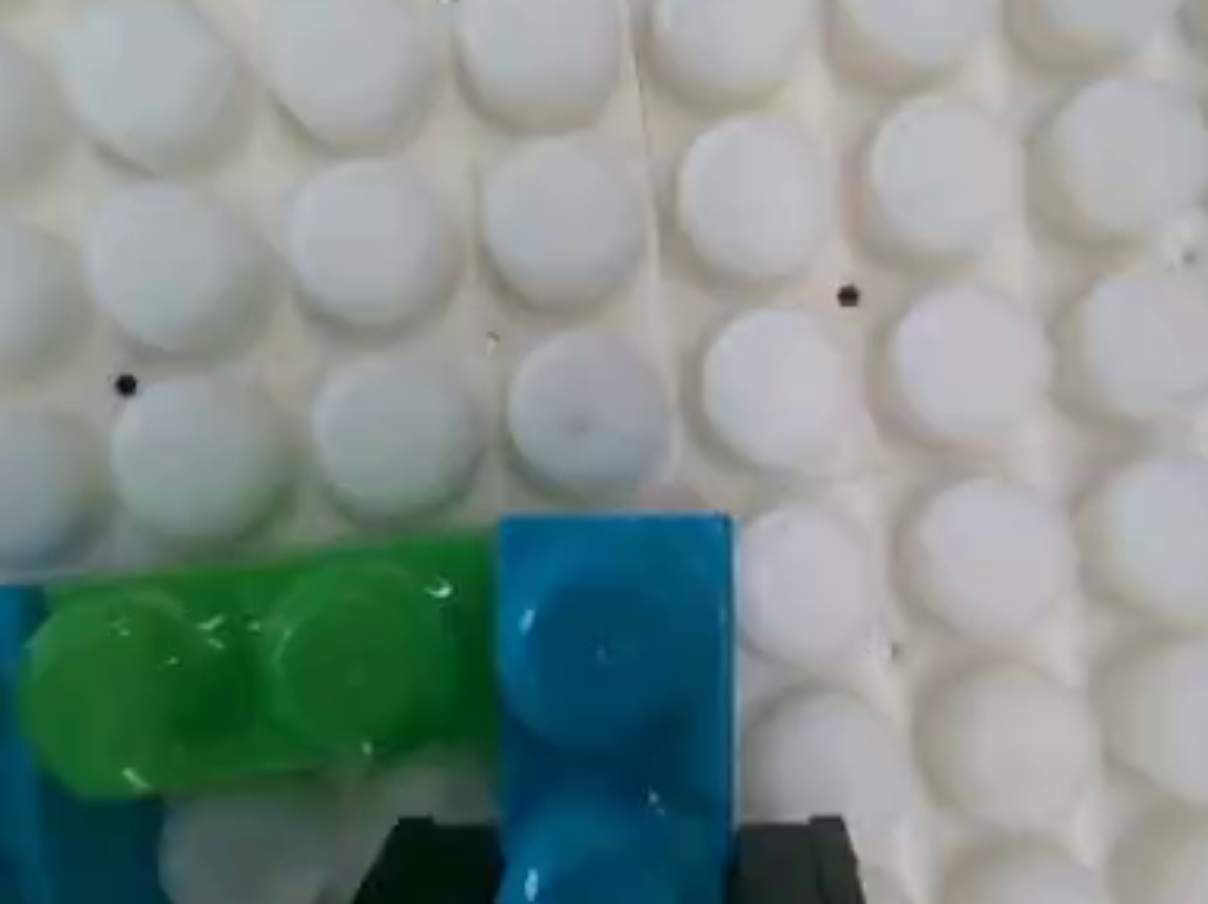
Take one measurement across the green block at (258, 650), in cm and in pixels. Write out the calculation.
Physical size ≈ 2.8 cm
Edges: (248, 568), (275, 772)
Size in pixels = √((275 − 248)² + (772 − 568)²) = 206 px
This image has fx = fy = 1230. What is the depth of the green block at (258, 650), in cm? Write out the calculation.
Distance = focal length × physical size ÷ size in pixels = 1230 × 2.8 ÷ 206 = 16.7 cm
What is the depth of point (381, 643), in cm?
15.7
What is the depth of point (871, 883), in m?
0.20
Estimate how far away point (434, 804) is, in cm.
19.8
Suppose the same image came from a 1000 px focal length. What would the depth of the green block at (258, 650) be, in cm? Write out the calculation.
Distance = focal length × physical size ÷ size in pixels = 1000 × 2.8 ÷ 206 = 13.6 cm
